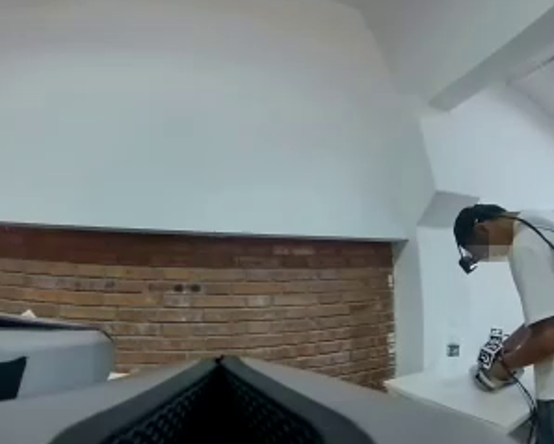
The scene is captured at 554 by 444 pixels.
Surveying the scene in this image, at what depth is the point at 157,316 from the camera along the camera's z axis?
1.071 m

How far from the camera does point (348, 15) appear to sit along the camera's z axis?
176.4 centimetres

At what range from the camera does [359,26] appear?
177.2 cm

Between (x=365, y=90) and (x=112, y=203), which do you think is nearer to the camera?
(x=112, y=203)

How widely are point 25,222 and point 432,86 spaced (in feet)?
6.796

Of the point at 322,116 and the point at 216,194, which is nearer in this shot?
the point at 216,194

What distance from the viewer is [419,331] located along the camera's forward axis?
4.512ft

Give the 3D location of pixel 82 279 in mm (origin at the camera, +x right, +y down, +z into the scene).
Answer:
(-796, 247, 975)

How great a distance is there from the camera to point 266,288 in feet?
4.195

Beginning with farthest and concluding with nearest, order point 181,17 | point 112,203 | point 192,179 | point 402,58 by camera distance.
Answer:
1. point 402,58
2. point 181,17
3. point 192,179
4. point 112,203

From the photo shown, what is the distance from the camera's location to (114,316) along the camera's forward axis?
1.002 m

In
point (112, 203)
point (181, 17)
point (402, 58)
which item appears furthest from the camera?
point (402, 58)

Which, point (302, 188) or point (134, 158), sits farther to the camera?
point (302, 188)

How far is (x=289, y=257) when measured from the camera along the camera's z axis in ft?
4.430

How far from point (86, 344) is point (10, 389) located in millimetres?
36

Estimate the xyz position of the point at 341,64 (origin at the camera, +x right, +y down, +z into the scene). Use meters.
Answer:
(0.414, -0.947, 1.590)

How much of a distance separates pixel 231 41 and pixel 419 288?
1613mm

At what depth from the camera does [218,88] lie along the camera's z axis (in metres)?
1.237

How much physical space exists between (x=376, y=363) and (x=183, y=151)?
145.9cm

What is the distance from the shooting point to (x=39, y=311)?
0.877 m

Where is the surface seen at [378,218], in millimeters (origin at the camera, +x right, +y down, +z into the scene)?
(521, -19, 1444)

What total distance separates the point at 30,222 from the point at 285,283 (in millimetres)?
1133

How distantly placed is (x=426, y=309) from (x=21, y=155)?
2.015m
